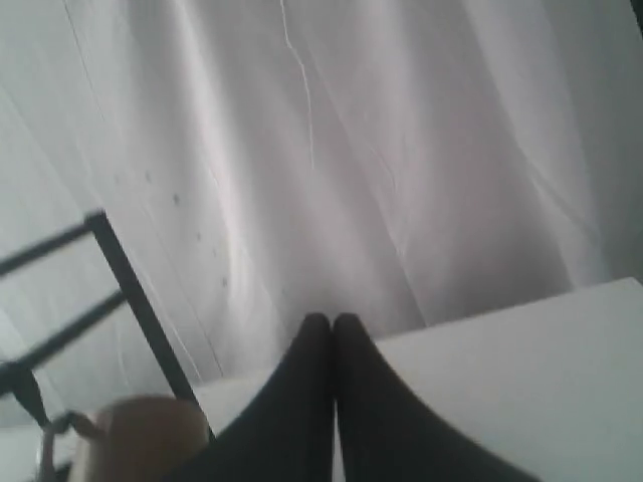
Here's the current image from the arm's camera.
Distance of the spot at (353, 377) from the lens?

It's roughly 8.9 centimetres from the lens.

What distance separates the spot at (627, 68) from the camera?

It's 66.3 centimetres away.

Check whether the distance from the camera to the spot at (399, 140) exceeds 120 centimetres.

no

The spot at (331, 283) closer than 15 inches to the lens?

no

